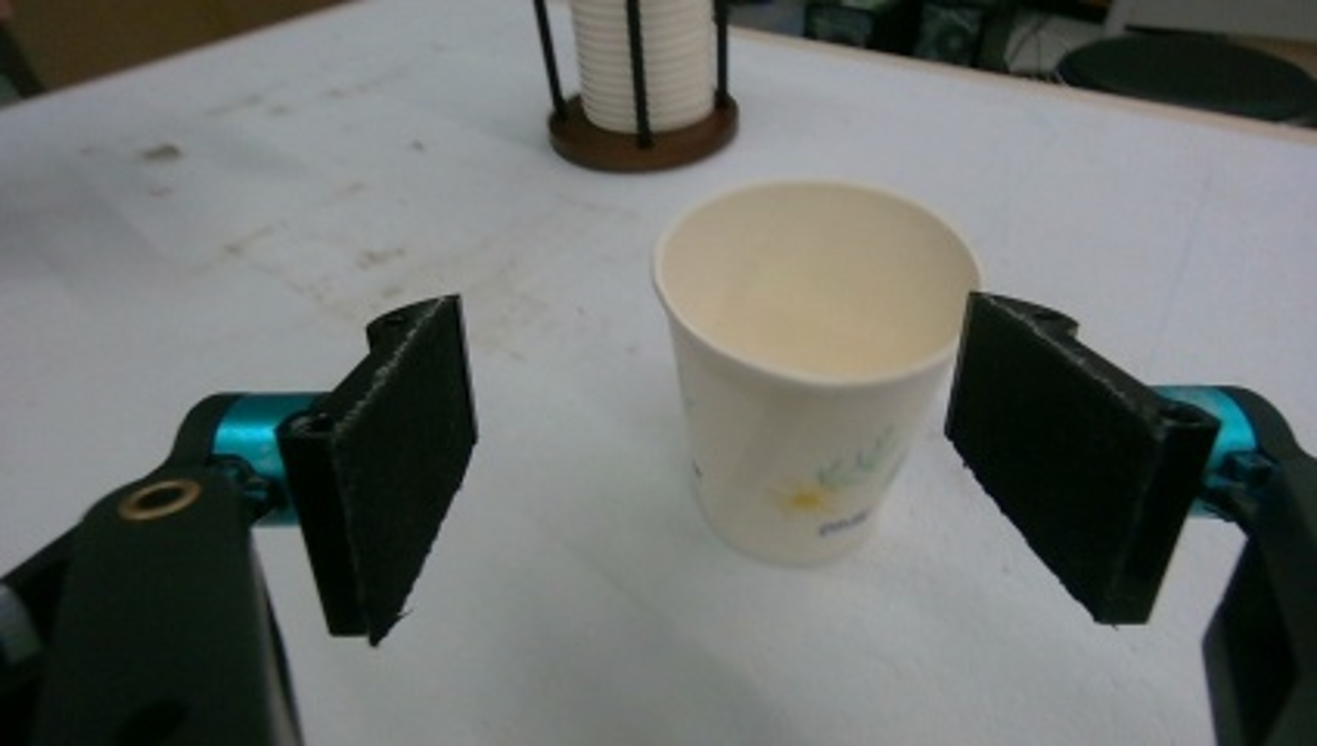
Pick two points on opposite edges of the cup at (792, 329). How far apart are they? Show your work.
Real span ≈ 9.4 cm
Edge pixels: (706, 517), (860, 184)
Span in pixels = √((860 - 706)² + (517 - 184)²) = 367 px
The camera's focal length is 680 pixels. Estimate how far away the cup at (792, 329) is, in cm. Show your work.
Depth = focal length · real span / span in pixels = 680 · 9.4 / 367 = 17.4 cm
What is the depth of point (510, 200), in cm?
33.4
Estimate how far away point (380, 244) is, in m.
0.311
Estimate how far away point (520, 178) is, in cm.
35.0
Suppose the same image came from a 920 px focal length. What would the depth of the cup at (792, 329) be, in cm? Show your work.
Depth = focal length · real span / span in pixels = 920 · 9.4 / 367 = 23.6 cm
